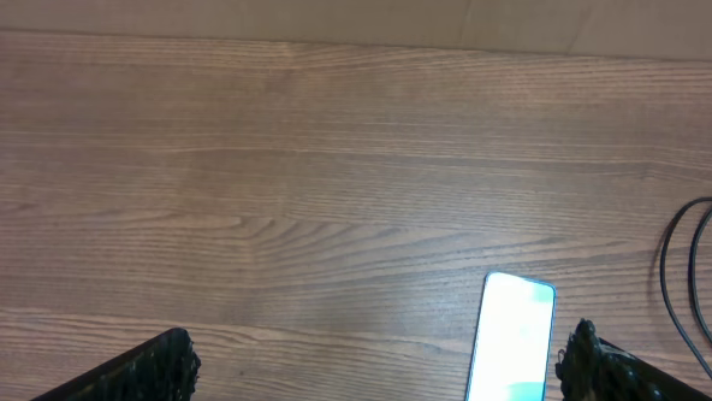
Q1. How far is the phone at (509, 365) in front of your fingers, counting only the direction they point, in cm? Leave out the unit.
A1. 22.0

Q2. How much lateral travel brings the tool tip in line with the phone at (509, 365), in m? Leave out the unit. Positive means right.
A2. 0.127

